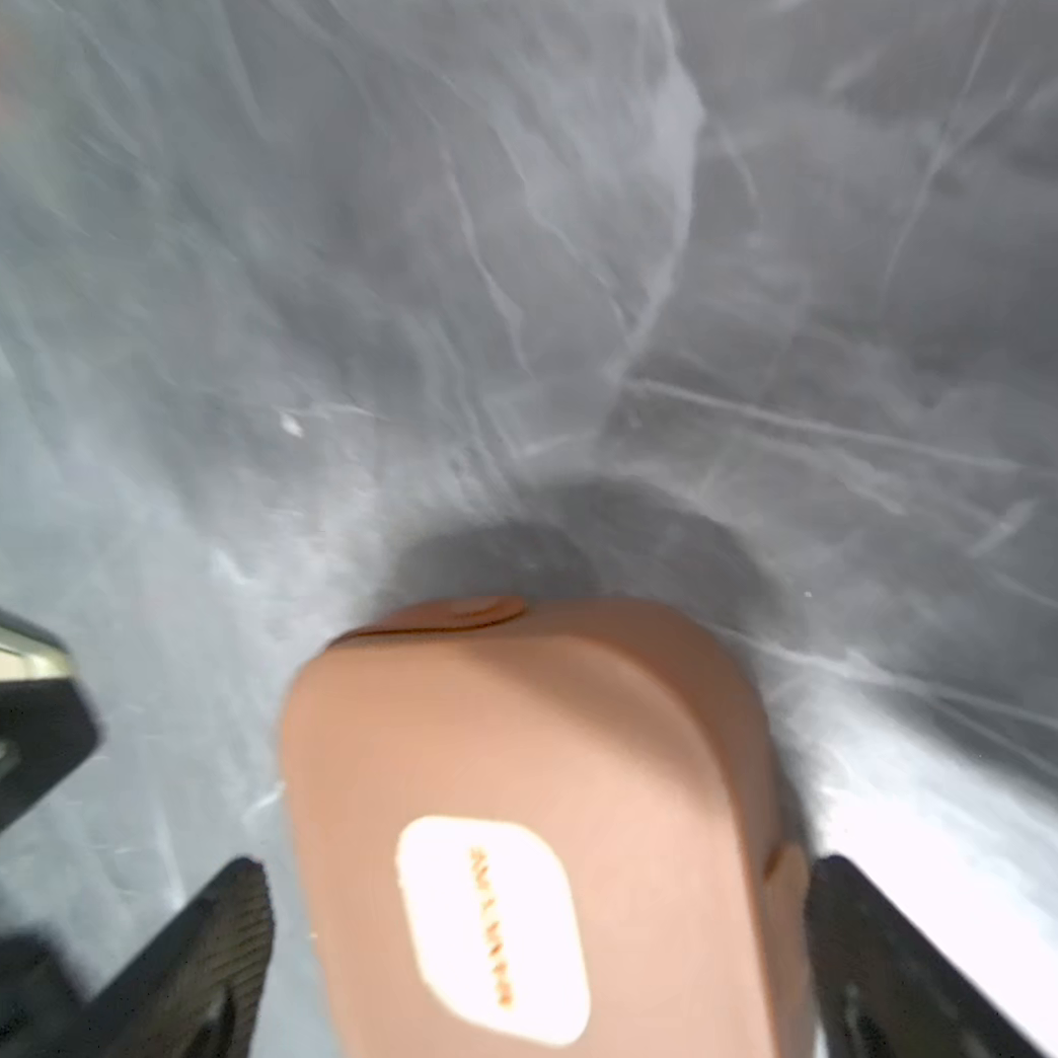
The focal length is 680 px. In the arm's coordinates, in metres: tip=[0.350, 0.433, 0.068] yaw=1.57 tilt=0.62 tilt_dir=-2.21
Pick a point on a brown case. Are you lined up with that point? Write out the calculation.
Brown case: pixel (546, 864)
Spot straight below the gripper: (575, 823)
Gap right in the image ≈ -0.005 m
Gap up in the image ≈ -0.009 m
Image right, in the arm's axes = (cos(yaw), sin(yaw)) = (cos(1.57), sin(1.57)) = (0.001, 1.000)
Image up, in the arm's axes = (-sin(yaw), cos(yaw)) = (-1.000, 0.001)
Move = gap right × image right + gap up × image up = -0.005 × (0.001, 1.000) + (-0.009) × (-1.000, 0.001) = (0.009, -0.005) m
Goal = tip + move = (0.350, 0.433) + (0.009, -0.005) = (0.359, 0.428) m
Length of the move = √(0.009² + (-0.005)²) = 0.010 m
Lined up (within 0.02 m)? 0.010 < 0.02, so yes
